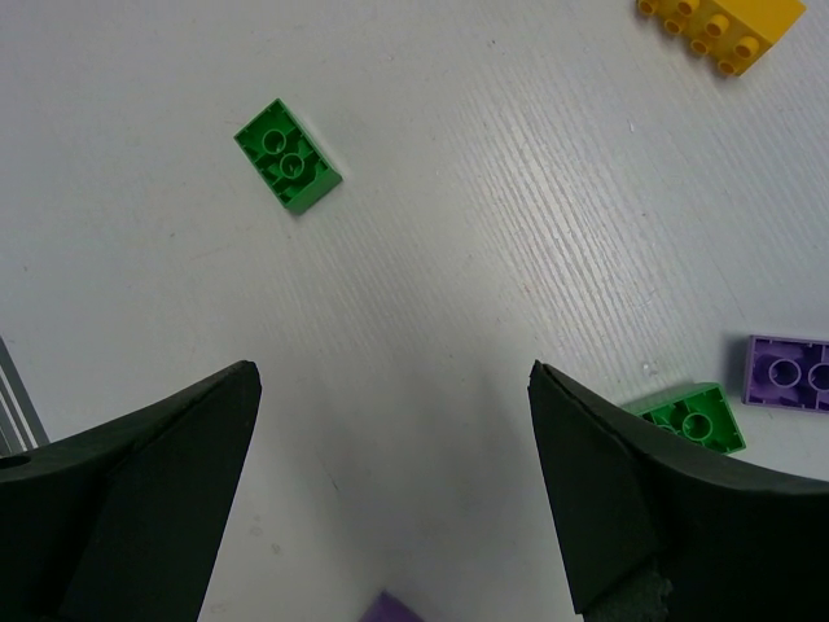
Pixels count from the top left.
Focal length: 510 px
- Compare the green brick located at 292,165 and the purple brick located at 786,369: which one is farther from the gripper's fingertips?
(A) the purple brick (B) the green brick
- (A)
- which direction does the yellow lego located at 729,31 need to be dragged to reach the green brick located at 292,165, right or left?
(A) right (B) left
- (B)
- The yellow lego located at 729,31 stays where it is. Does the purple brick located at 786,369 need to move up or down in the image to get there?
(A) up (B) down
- (A)
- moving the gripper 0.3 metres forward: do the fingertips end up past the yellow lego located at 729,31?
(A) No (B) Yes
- (B)
